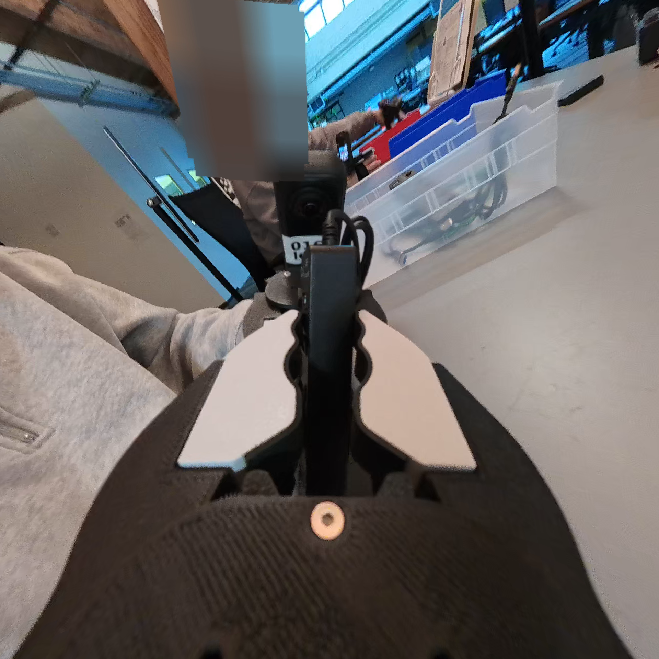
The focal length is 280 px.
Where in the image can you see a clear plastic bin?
[463,171]

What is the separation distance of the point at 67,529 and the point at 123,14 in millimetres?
2152

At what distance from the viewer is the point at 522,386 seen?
0.597 ft

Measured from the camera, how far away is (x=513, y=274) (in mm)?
262

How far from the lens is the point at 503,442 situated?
0.229 ft

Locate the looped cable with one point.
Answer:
(360, 231)

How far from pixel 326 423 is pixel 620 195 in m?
0.351

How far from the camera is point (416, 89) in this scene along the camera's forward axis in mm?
4933

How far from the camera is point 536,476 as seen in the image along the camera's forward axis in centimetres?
6.3

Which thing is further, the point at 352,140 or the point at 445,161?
the point at 352,140

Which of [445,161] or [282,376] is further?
[445,161]

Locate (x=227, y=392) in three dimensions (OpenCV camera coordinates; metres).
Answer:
(-0.030, 0.019, 0.082)

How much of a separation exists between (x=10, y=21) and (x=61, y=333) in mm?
4843

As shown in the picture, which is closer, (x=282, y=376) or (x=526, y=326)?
(x=282, y=376)

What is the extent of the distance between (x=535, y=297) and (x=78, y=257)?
5248mm

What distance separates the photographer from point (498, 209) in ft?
1.146

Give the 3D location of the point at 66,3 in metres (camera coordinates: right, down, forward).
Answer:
(-2.735, -3.388, 2.871)

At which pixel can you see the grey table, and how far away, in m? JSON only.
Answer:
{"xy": [534, 356], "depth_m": 0.192}

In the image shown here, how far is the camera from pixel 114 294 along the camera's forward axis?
0.352 metres

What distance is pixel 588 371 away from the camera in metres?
0.166
